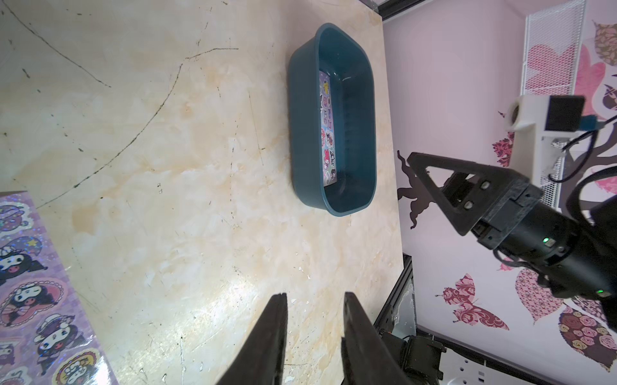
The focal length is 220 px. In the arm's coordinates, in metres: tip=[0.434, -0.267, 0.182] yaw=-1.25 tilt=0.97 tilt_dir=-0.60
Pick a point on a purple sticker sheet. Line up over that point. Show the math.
Purple sticker sheet: pixel (328, 159)
Going straight down, the gripper lands at: (178, 249)
Gap right in the image ≈ 0.221 m
Gap up in the image ≈ 0.105 m
Image right, in the arm's axes = (cos(yaw), sin(yaw)) = (cos(-1.25), sin(-1.25)) = (0.315, -0.949)
Image up, in the arm's axes = (-sin(yaw), cos(yaw)) = (0.949, 0.315)
Move = gap right × image right + gap up × image up = 0.221 × (0.315, -0.949) + 0.105 × (0.949, 0.315) = (0.169, -0.177) m
Target = tip + move = (0.434, -0.267) + (0.169, -0.177) = (0.603, -0.444) m
Distance to move = √(0.169² + (-0.177)²) = 0.245 m
Lined up before moving (within 0.02 m)? 0.245 ≥ 0.02, so no
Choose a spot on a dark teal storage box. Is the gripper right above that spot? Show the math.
Dark teal storage box: pixel (331, 54)
Going straight down, the gripper lands at: (178, 249)
Gap right in the image ≈ 0.201 m
Gap up in the image ≈ 0.259 m
Image right, in the arm's axes = (cos(yaw), sin(yaw)) = (cos(-1.25), sin(-1.25)) = (0.315, -0.949)
Image up, in the arm's axes = (-sin(yaw), cos(yaw)) = (0.949, 0.315)
Move = gap right × image right + gap up × image up = 0.201 × (0.315, -0.949) + 0.259 × (0.949, 0.315) = (0.309, -0.109) m
Target = tip + move = (0.434, -0.267) + (0.309, -0.109) = (0.743, -0.376) m
Distance to move = √(0.309² + (-0.109)²) = 0.328 m
Lined up (within 0.02 m)? 0.328 ≥ 0.02, so no
